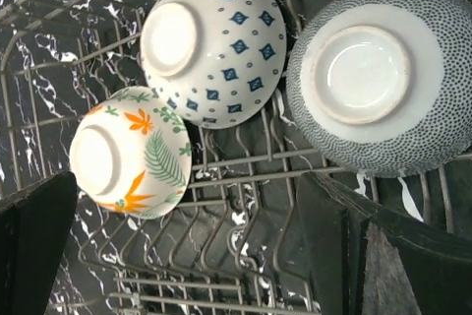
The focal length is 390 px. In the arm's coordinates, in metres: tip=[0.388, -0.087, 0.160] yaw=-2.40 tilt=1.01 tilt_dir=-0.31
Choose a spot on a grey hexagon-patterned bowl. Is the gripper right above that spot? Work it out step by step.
Grey hexagon-patterned bowl: at (448, 106)
Going straight down, the gripper lands at: (319, 150)
Gap right in the image ≈ 0.079 m
Gap up in the image ≈ 0.028 m
Image right, in the arm's axes = (cos(yaw), sin(yaw)) = (cos(-2.40), sin(-2.40)) = (-0.737, -0.675)
Image up, in the arm's axes = (-sin(yaw), cos(yaw)) = (0.675, -0.737)
Move = gap right × image right + gap up × image up = 0.079 × (-0.737, -0.675) + 0.028 × (0.675, -0.737) = (-0.039, -0.074) m
Goal = tip + move = (0.388, -0.087) + (-0.039, -0.074) = (0.349, -0.161) m
Distance to move = √((-0.039)² + (-0.074)²) = 0.084 m
Lined up (within 0.02 m)? 0.084 ≥ 0.02, so no
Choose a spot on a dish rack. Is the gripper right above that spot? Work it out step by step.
Dish rack: at (214, 290)
Going straight down, the gripper lands at: (319, 150)
Gap right in the image ≈ -0.092 m
Gap up in the image ≈ -0.127 m
Image right, in the arm's axes = (cos(yaw), sin(yaw)) = (cos(-2.40), sin(-2.40)) = (-0.737, -0.675)
Image up, in the arm's axes = (-sin(yaw), cos(yaw)) = (0.675, -0.737)
Move = gap right × image right + gap up × image up = -0.092 × (-0.737, -0.675) + (-0.127) × (0.675, -0.737) = (-0.018, 0.156) m
Goal = tip + move = (0.388, -0.087) + (-0.018, 0.156) = (0.370, 0.069) m
Distance to move = √((-0.018)² + 0.156²) = 0.157 m
Lined up (within 0.02 m)? 0.157 ≥ 0.02, so no
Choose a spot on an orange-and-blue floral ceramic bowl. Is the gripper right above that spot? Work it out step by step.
Orange-and-blue floral ceramic bowl: at (130, 148)
Going straight down, the gripper lands at: (319, 150)
Gap right in the image ≈ -0.129 m
Gap up in the image ≈ -0.002 m
Image right, in the arm's axes = (cos(yaw), sin(yaw)) = (cos(-2.40), sin(-2.40)) = (-0.737, -0.675)
Image up, in the arm's axes = (-sin(yaw), cos(yaw)) = (0.675, -0.737)
Move = gap right × image right + gap up × image up = -0.129 × (-0.737, -0.675) + (-0.002) × (0.675, -0.737) = (0.094, 0.089) m
Goal = tip + move = (0.388, -0.087) + (0.094, 0.089) = (0.482, 0.002) m
Distance to move = √(0.094² + 0.089²) = 0.129 m
Lined up (within 0.02 m)? 0.129 ≥ 0.02, so no
